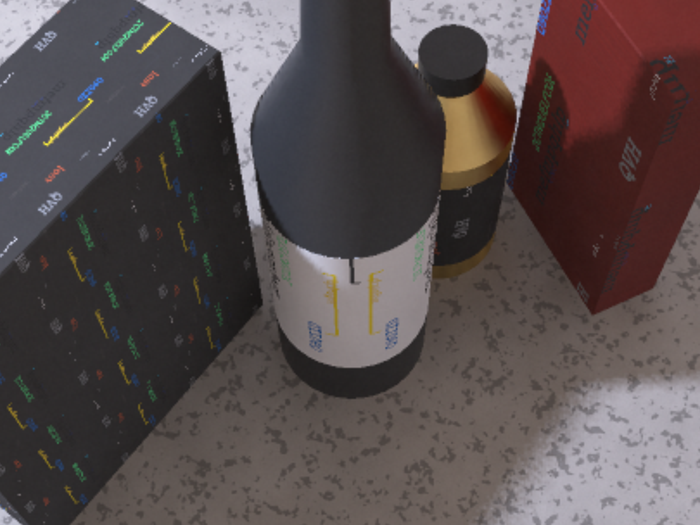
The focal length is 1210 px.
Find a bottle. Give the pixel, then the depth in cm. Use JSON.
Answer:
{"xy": [348, 159], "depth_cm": 44.0}

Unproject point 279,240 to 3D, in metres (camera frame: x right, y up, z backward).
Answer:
(-0.029, 0.009, -0.500)

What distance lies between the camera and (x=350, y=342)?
1.831 ft

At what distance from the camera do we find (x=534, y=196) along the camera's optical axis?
2.120 ft

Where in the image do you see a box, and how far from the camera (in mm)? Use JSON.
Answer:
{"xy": [50, 258], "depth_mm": 432}

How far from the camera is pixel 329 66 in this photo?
0.414 meters

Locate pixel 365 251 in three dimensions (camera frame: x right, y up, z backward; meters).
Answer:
(0.006, 0.004, -0.483)

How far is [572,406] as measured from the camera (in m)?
0.616

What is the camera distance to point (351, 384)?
602 mm

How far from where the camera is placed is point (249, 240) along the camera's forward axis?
0.580m

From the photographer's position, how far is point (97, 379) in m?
0.522

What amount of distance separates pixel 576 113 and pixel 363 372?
0.157 metres

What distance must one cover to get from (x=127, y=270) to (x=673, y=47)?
233mm

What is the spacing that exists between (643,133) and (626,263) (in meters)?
0.105

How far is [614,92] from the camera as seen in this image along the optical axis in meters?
0.516
